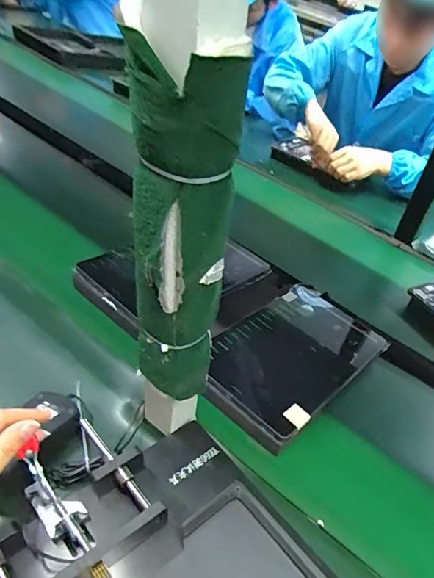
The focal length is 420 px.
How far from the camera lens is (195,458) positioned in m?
0.42

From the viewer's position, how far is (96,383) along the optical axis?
514 mm

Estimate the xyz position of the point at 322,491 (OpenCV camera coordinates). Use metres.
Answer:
(0.117, 0.226, 0.432)

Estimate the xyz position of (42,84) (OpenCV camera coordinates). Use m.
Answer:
(-0.470, -0.547, 1.341)

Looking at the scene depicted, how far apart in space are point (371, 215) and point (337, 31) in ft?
1.72

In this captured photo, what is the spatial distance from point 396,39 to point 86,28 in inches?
43.63

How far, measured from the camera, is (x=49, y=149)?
1.07m

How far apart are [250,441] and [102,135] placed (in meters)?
1.21

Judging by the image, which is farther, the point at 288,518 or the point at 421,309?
the point at 421,309

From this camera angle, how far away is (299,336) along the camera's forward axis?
0.57 meters

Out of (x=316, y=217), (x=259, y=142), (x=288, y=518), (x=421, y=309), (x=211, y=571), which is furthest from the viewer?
(x=259, y=142)

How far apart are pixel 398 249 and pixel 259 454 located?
25.33 inches

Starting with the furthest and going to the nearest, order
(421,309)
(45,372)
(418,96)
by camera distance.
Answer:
(418,96) → (421,309) → (45,372)

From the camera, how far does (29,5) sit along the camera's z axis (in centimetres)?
161.7

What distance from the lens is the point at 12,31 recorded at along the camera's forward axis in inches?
59.52

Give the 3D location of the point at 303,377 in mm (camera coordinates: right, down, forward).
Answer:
(110, 114, 514)

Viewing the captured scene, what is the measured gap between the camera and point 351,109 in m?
1.30

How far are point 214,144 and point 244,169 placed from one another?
72.4 cm

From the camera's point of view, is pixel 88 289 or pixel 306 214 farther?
pixel 306 214

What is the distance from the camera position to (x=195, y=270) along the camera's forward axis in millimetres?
318

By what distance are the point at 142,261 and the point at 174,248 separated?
0.03 meters

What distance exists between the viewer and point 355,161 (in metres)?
1.04

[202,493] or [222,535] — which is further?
[202,493]
